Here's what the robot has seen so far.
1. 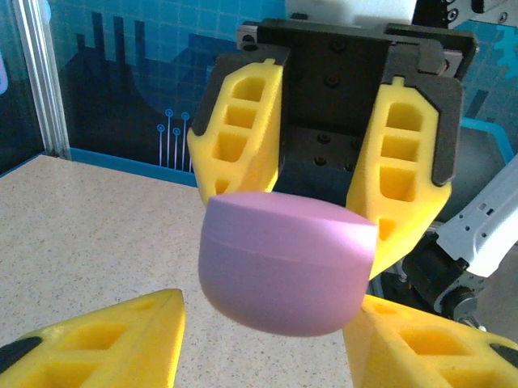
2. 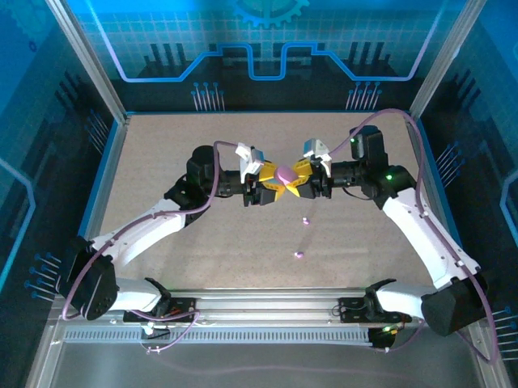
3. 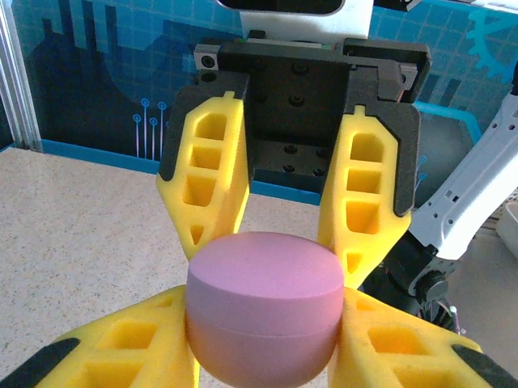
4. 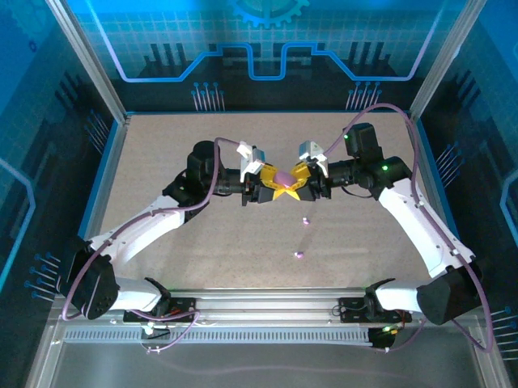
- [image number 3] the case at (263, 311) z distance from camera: 2.4 in
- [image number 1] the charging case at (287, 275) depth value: 2.4 in
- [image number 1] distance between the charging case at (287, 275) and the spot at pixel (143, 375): 1.4 in
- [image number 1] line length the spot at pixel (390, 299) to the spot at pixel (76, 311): 17.8 in
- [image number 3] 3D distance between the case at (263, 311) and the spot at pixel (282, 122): 3.9 in
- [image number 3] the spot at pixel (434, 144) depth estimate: 26.2 in
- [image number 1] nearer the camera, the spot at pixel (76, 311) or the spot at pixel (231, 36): the spot at pixel (76, 311)
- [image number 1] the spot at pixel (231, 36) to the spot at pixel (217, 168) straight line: 22.3 in
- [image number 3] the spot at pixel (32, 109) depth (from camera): 27.0 in
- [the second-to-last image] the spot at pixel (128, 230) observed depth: 20.7 in
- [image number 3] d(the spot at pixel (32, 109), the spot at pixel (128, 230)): 15.9 in
